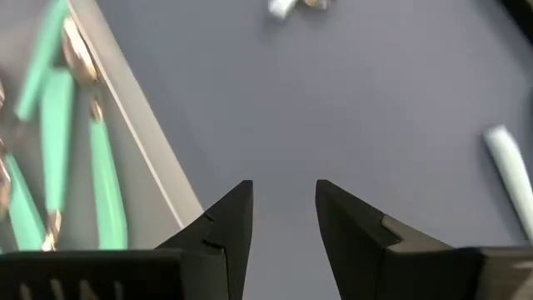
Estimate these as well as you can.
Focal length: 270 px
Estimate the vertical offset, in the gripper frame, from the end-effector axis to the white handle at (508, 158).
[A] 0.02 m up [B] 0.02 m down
[B] 0.02 m down
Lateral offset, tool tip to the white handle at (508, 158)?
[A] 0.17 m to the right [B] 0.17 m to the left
[A] 0.17 m to the right
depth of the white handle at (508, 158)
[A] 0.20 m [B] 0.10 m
[A] 0.20 m
